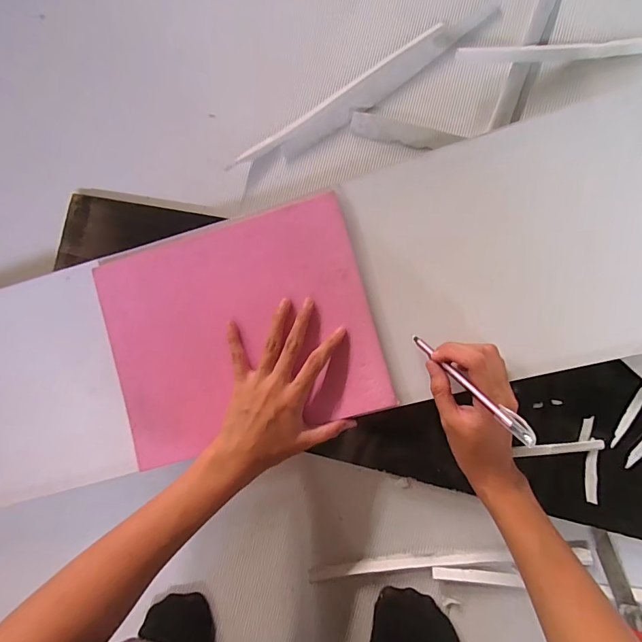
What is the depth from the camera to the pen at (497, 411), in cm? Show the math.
Edges: (415, 335), (534, 446)
Real span parallel to the image plane ≈ 13.1 cm
Span in pixels = √((534 - 415)² + (446 - 335)²) = 163 px
Focal length ≈ 400 px
Depth = focal length · real span / span in pixels = 400 · 13.1 / 163 = 32.1 cm
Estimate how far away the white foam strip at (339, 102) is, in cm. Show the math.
Edges: (228, 169), (445, 25)
Real span parallel to the image plane ≈ 28.6 cm
Span in pixels = √((445 - 228)² + (169 - 25)²) = 260 px
Depth = focal length · real span / span in pixels = 400 · 28.6 / 260 = 44.0 cm
